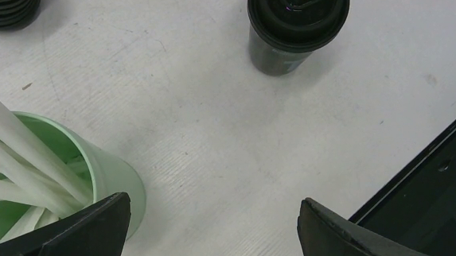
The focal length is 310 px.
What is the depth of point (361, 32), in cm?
38.1
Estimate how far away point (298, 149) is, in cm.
35.7
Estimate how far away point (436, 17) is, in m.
0.391
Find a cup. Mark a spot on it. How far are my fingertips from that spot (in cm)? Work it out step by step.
Where the fingertips would meet: pixel (213, 202), depth ≈ 14.9 cm
Cup: pixel (298, 11), depth ≈ 26.0 cm
Forward = object depth - fingertip depth = 26.0 - 14.9 = 11.1 cm
Right of the fingertips ≈ 6.8 cm
Down from the fingertips ≈ -14.7 cm
Distance = sqrt(forward^2 + right^2 + down^2) = sqrt(11.1^2 + 6.8^2 + (-14.7)^2) = 19.6 cm
